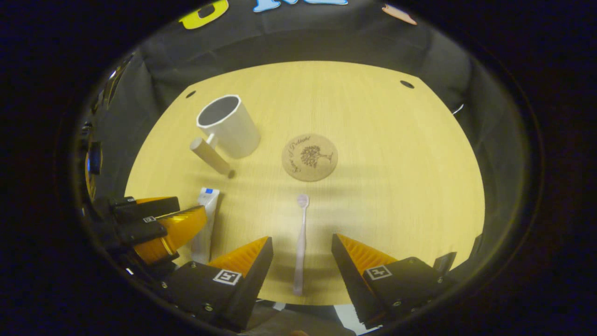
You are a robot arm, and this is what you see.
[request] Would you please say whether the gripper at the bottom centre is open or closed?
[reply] It is open.
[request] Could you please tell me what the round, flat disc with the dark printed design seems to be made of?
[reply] It seems to be made of cork.
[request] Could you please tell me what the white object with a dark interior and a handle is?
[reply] A white mug.
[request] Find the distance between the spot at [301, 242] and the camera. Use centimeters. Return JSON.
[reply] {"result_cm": 16.1}
